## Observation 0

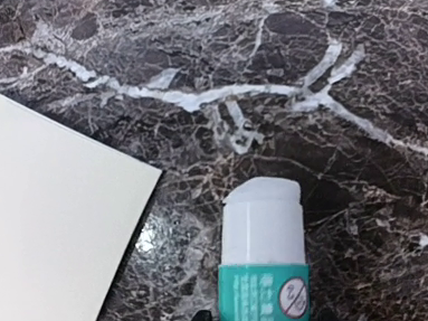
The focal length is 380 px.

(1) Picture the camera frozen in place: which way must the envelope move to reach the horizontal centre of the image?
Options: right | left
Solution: right
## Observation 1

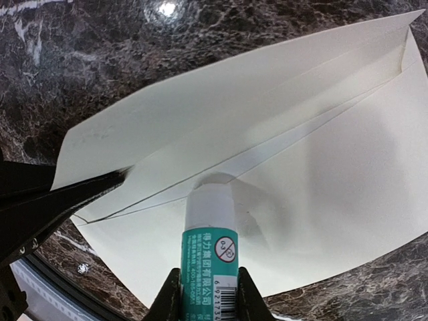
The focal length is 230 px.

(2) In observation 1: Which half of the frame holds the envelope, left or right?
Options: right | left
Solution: right
